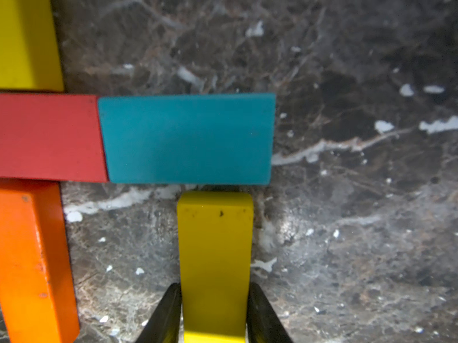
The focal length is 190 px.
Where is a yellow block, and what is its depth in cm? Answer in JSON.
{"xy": [214, 215], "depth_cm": 7.5}
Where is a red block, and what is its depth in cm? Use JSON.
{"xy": [29, 136], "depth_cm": 7.1}
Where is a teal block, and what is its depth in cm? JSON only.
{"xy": [185, 138], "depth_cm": 6.8}
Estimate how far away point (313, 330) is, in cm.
10.5
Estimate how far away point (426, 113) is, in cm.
7.3
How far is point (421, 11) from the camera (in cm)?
6.5
